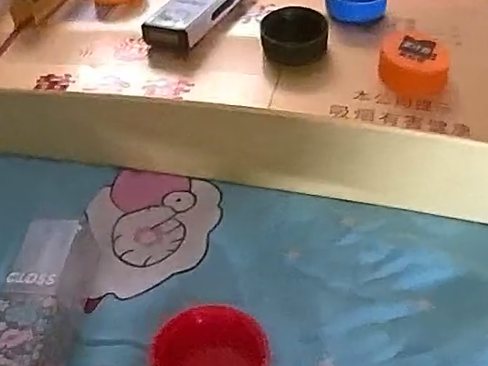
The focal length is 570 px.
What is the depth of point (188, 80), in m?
0.232
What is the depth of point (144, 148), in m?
0.190
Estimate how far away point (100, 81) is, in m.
0.236
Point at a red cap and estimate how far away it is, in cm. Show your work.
Pixel: (209, 363)
Edge pixels: (148, 364), (270, 364)
Size in pixels = 270 - 148 = 122 px
True size ≈ 3.1 cm
Distance from the camera = focal length * true size / size in pixels = 570 * 3.1 / 122 = 14.5 cm
